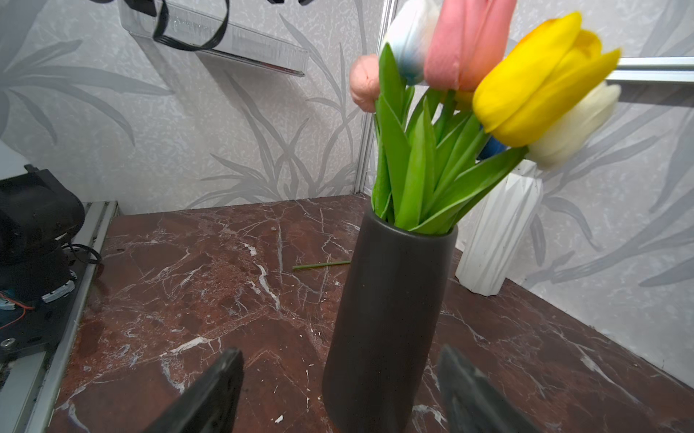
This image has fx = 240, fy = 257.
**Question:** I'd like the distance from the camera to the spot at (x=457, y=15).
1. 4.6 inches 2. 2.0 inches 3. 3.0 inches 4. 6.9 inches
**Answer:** 1.

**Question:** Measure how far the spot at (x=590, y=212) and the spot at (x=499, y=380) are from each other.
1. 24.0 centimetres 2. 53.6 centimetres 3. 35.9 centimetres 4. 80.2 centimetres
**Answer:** 3.

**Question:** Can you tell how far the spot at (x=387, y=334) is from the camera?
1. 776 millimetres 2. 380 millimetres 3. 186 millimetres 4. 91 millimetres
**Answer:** 3.

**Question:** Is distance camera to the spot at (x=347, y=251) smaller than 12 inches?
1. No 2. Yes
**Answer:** 1.

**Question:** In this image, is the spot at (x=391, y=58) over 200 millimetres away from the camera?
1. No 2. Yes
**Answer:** 1.

